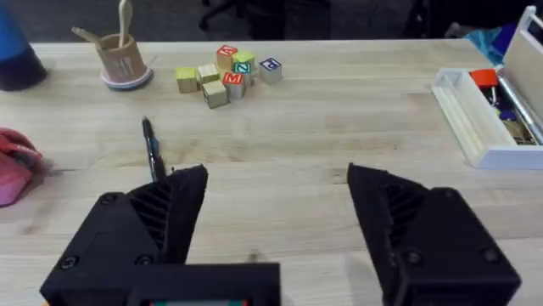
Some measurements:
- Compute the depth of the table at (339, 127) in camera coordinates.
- 18.9 inches
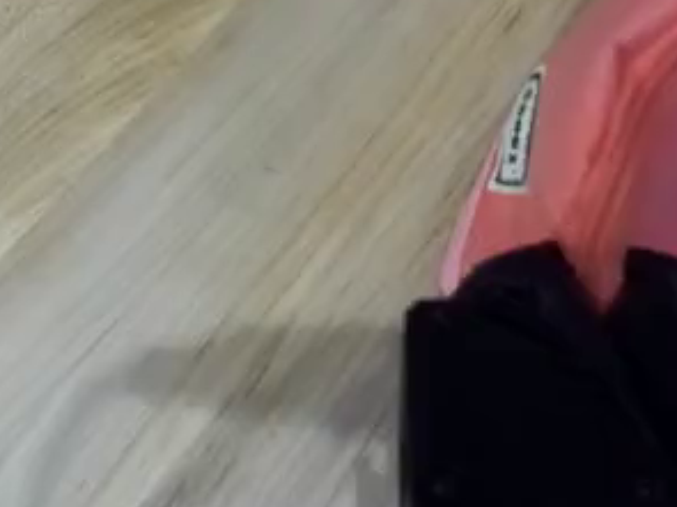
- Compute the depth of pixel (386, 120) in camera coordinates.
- 11.3 inches
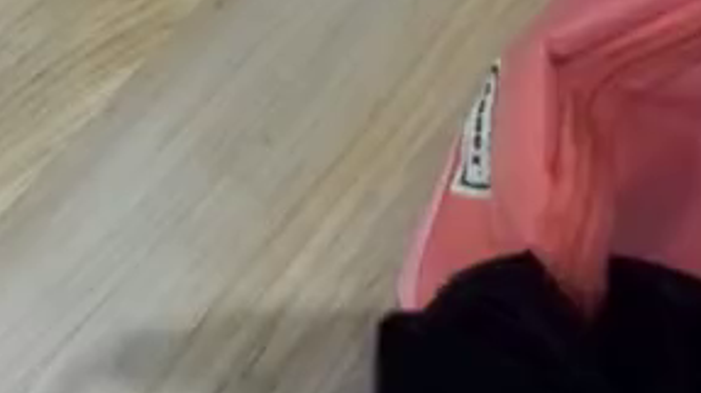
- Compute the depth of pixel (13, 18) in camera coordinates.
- 12.0 inches
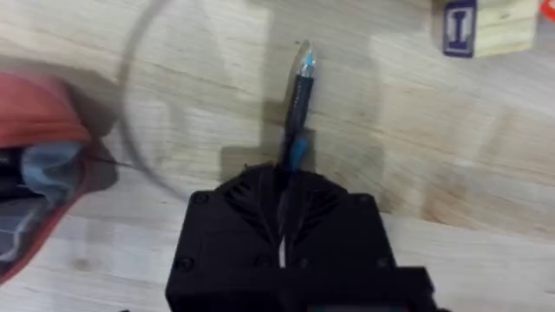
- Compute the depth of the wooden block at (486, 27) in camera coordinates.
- 6.1 inches
